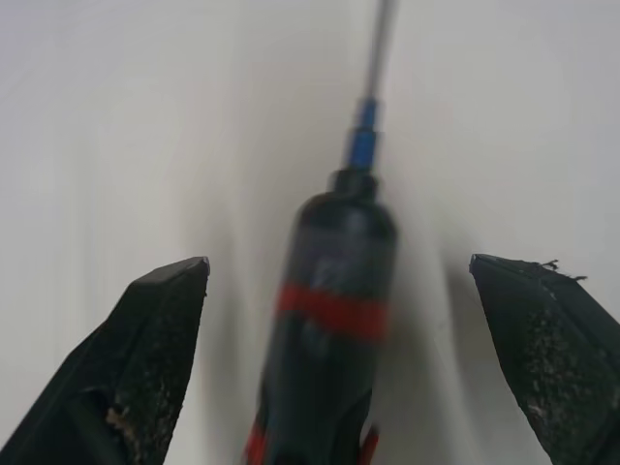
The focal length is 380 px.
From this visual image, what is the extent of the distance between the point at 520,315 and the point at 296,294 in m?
0.054

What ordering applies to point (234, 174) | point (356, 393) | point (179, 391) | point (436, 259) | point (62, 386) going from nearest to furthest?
point (62, 386)
point (179, 391)
point (356, 393)
point (436, 259)
point (234, 174)

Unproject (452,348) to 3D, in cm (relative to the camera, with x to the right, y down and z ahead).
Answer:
(4.6, 3.7, 12.4)

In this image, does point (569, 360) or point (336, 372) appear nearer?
point (569, 360)

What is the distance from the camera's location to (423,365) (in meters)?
0.125

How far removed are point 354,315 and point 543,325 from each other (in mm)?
47

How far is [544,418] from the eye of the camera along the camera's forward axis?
0.071m

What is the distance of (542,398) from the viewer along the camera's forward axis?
0.071 metres

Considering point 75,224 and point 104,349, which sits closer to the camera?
point 104,349

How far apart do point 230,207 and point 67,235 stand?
101 millimetres

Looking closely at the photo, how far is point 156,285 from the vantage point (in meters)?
0.073

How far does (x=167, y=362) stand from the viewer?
71 mm

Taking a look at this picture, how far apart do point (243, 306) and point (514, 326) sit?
0.102m

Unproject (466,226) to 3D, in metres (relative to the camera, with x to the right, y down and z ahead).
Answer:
(0.053, -0.003, 0.129)

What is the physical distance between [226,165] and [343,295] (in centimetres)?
9.5

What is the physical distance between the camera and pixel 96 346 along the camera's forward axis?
0.061m

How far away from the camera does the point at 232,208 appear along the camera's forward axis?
6.58 inches

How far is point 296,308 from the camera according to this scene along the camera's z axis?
10.5 cm

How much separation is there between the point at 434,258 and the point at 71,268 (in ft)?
0.588

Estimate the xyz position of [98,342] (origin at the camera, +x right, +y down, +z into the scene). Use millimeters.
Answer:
(-34, 17, 61)

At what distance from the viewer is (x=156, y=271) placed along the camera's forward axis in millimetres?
83

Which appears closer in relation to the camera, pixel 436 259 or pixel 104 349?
pixel 104 349

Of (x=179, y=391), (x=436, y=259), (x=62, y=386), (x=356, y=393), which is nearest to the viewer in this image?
(x=62, y=386)
